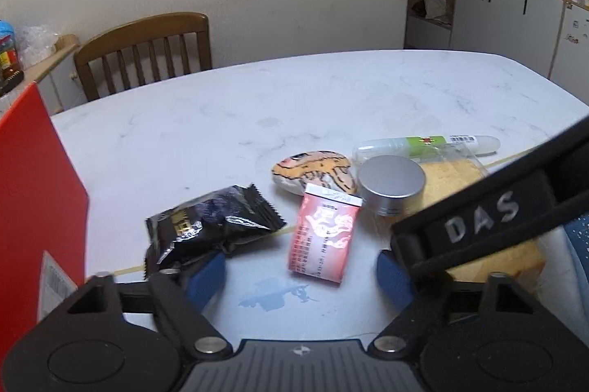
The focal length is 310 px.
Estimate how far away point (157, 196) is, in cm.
21.2
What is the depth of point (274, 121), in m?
0.287
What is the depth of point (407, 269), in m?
0.087
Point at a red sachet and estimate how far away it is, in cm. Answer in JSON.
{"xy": [324, 236], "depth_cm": 14.8}
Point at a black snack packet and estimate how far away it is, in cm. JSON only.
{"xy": [210, 228], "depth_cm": 15.6}
